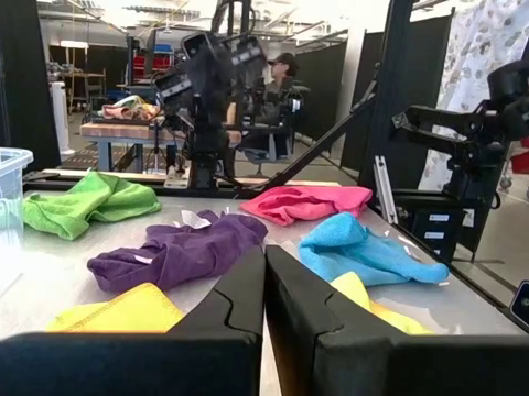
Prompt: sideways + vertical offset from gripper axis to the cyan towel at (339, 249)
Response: The sideways and vertical offset from the gripper's axis to the cyan towel at (339, 249) is 5.4 inches right and 7.0 inches down.

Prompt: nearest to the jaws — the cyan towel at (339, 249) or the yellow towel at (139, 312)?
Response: Of the cyan towel at (339, 249) and the yellow towel at (139, 312), the one with less distance to the fingertips is the yellow towel.

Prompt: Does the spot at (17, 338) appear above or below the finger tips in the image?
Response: The spot at (17, 338) appears below the finger tips in the image.

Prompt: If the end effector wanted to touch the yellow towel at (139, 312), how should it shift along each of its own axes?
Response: The hand-frame displacement from the fingertips to the yellow towel at (139, 312) is 3.6 inches left, 5.4 inches down and 6.1 inches forward.

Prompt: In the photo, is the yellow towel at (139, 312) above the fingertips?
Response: No.

